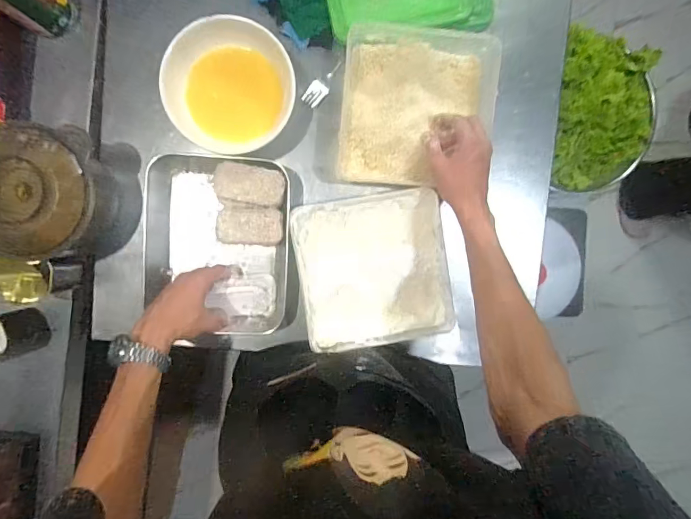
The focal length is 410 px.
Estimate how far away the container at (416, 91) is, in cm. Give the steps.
Edges: (341, 102), (496, 102)
Physical size ≈ 22.3 cm
Size in pixels = 496 − 341 = 155 px
Depth = focal length × physical size ÷ size in pixels = 410 × 22.3 ÷ 155 = 59.0 cm
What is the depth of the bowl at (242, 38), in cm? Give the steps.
Edges: (226, 14), (227, 155)
Physical size ≈ 19.3 cm
Size in pixels = √((227 − 226)² + (155 − 14)²) = 141 px
Depth = focal length × physical size ÷ size in pixels = 410 × 19.3 ÷ 141 = 56.1 cm
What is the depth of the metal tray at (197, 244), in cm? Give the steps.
Edges: (223, 157), (223, 334)
Physical size ≈ 26.3 cm
Size in pixels = 334 − 157 = 177 px
Depth = focal length × physical size ÷ size in pixels = 410 × 26.3 ÷ 177 = 60.9 cm
